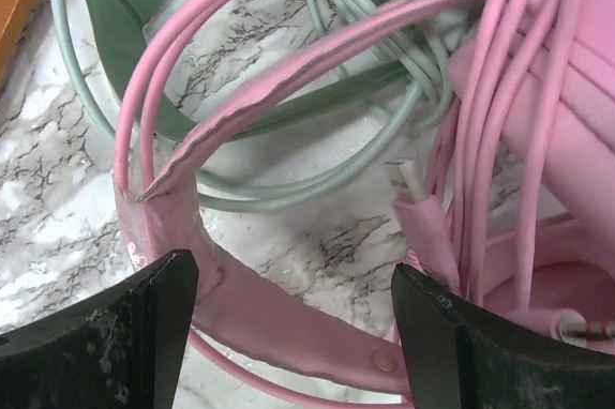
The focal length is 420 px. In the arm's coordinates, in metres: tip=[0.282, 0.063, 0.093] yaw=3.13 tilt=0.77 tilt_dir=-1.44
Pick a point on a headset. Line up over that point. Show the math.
Headset: at (546, 79)
Spot straight below the gripper: (318, 241)
Gap right in the picture ≈ 0.075 m
Gap up in the picture ≈ 0.060 m
Picture right, in the arm's axes = (cos(yaw), sin(yaw)) = (cos(3.13), sin(3.13)) = (-1.000, 0.012)
Picture up, in the arm's axes = (-sin(yaw), cos(yaw)) = (-0.012, -1.000)
Move = gap right × picture right + gap up × picture up = 0.075 × (-1.000, 0.012) + 0.060 × (-0.012, -1.000) = (-0.076, -0.059) m
New position = tip + move = (0.282, 0.063) + (-0.076, -0.059) = (0.206, 0.004) m
Distance to move = √((-0.076)² + (-0.059)²) = 0.096 m
Lined up already (within 0.02 m)? 0.096 ≥ 0.02, so no
